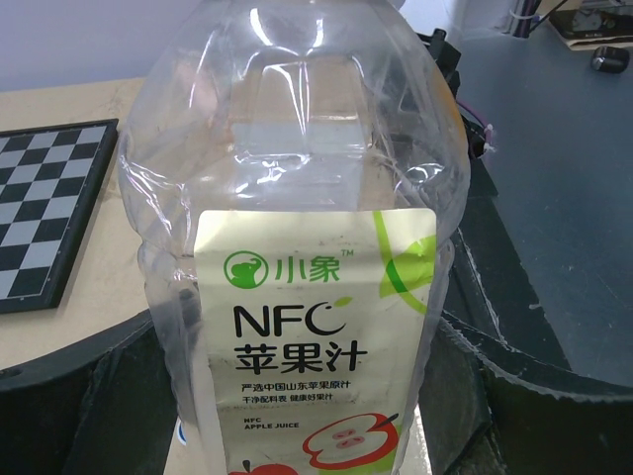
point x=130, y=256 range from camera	17.4 inches.
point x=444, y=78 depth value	15.8 inches.
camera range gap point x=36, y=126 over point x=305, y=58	20.9 inches.
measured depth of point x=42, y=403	2.6 inches.
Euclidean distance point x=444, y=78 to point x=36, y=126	24.6 inches.
